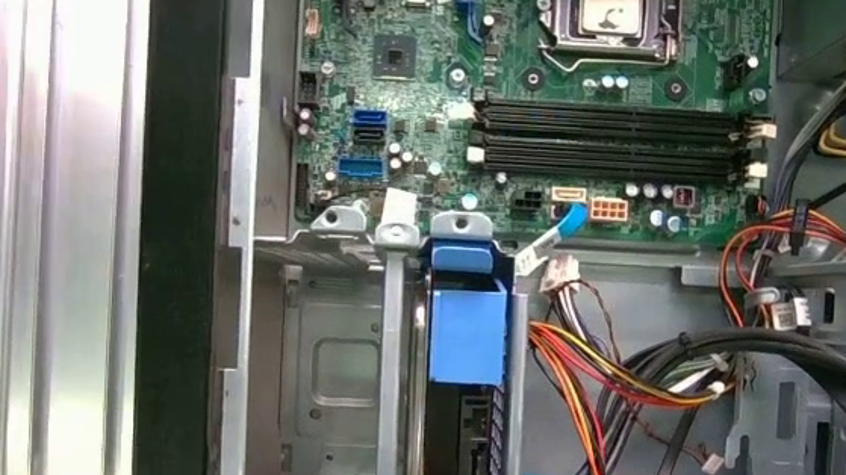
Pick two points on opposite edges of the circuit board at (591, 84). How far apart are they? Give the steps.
Physical span ≈ 24.6 cm
Edge pixels: (300, 70), (765, 93)
Span in pixels = sqrt((765 - 300)^2 + (93 - 70)^2) = 466 px
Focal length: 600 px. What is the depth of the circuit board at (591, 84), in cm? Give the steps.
Distance = focal length * physical span / span in pixels = 600 * 24.6 / 466 = 31.7 cm
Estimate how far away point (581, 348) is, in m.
0.264
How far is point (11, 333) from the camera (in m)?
0.327
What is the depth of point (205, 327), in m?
0.154
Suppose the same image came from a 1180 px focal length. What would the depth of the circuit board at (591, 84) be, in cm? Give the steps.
Distance = focal length * physical span / span in pixels = 1180 * 24.6 / 466 = 62.3 cm
